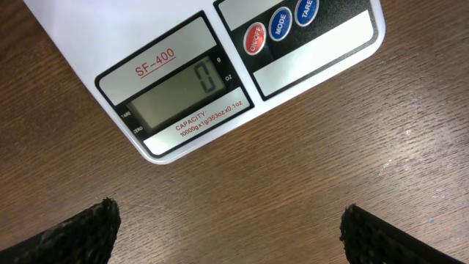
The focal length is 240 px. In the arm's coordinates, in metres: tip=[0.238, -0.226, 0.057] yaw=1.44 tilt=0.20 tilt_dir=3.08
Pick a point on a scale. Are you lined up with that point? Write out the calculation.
Scale: pixel (186, 65)
Where the gripper would land: (235, 157)
Gap right in the image ≈ -0.025 m
Gap up in the image ≈ 0.058 m
Image right, in the arm's axes = (cos(yaw), sin(yaw)) = (cos(1.44), sin(1.44)) = (0.130, 0.991)
Image up, in the arm's axes = (-sin(yaw), cos(yaw)) = (-0.991, 0.130)
Move = gap right · image right + gap up · image up = -0.025 · (0.130, 0.991) + 0.058 · (-0.991, 0.130) = (-0.061, -0.017) m
Goal = tip + move = (0.238, -0.226) + (-0.061, -0.017) = (0.177, -0.243) m
Distance to move = √((-0.061)² + (-0.017)²) = 0.063 m
Lined up (within 0.02 m)? 0.063 ≥ 0.02, so no
